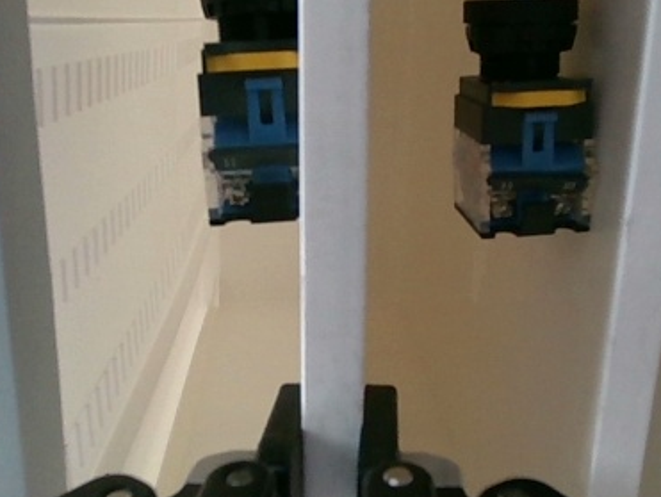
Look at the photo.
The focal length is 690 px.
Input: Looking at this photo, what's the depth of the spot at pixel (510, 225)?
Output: About 7.0 inches
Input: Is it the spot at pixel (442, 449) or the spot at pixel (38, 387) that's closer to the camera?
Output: The spot at pixel (38, 387)
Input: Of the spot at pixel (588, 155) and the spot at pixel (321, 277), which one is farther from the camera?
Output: The spot at pixel (588, 155)
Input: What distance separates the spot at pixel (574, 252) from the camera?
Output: About 6.7 inches
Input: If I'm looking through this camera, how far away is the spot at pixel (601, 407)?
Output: About 6.0 inches
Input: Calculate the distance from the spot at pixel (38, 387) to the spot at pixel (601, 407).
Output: About 4.7 inches
